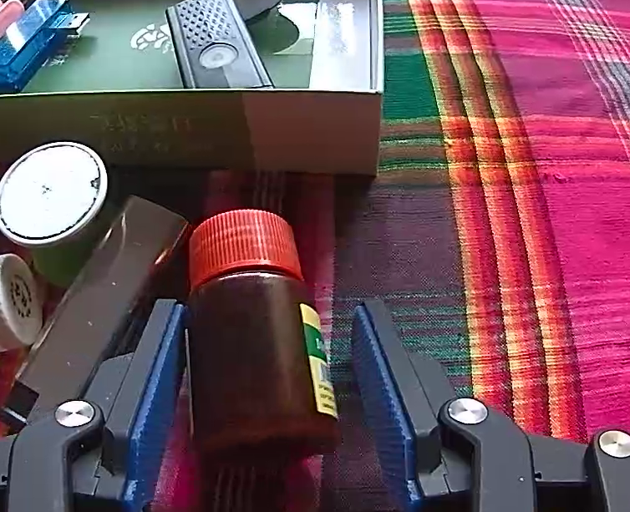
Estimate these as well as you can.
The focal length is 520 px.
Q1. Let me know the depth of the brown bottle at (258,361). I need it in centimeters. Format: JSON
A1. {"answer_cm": 10.2}

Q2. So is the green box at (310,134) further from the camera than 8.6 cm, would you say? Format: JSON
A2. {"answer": true}

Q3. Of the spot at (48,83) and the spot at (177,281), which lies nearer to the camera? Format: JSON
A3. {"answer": "spot at (177,281)"}

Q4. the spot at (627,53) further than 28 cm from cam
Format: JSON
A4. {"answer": false}

